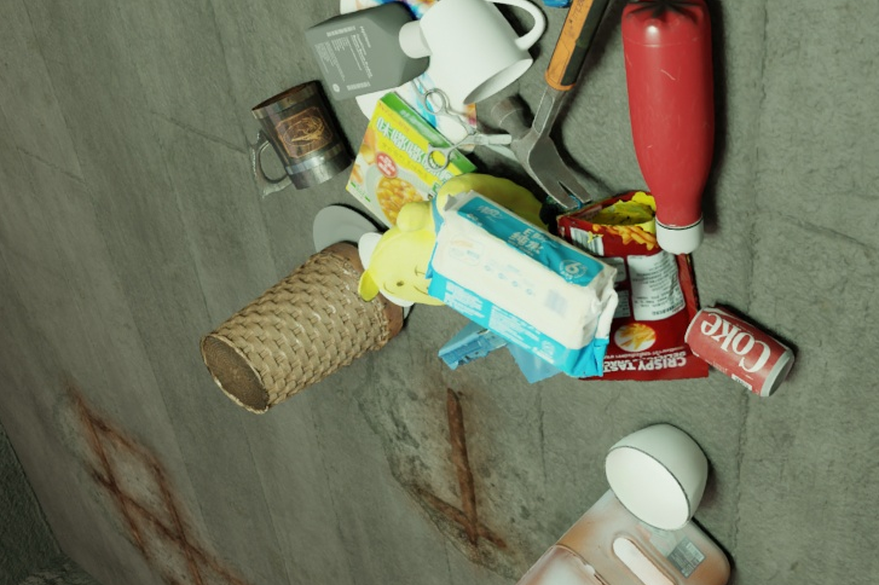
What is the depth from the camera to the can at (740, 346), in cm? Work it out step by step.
Opposite edges: (693, 318), (785, 377)
Physical size parallel to the image plane ≈ 10.6 cm
Size in pixels = √((785 − 693)² + (377 − 318)²) = 109 px
Focal length ≈ 1110 px
Depth = focal length × physical size / size in pixels = 1110 × 10.6 / 109 = 107.9 cm
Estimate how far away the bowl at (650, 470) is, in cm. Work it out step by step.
Opposite edges: (659, 423), (659, 529)
Physical size parallel to the image plane ≈ 11.7 cm
Size in pixels = 529 − 423 = 106 px
Depth = focal length × physical size / size in pixels = 1110 × 11.7 / 106 = 122.5 cm
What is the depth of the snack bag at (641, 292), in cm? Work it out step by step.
Opposite edges: (608, 197), (662, 380)
Physical size parallel to the image plane ≈ 18.8 cm
Size in pixels = √((662 − 608)² + (380 − 197)²) = 191 px
Depth = focal length × physical size / size in pixels = 1110 × 18.8 / 191 = 109.3 cm
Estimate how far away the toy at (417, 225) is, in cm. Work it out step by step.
Opposite edges: (362, 299), (520, 185)
Physical size parallel to the image plane ≈ 21.0 cm
Size in pixels = √((520 − 362)² + (299 − 185)²) = 195 px
Depth = focal length × physical size / size in pixels = 1110 × 21.0 / 195 = 119.5 cm
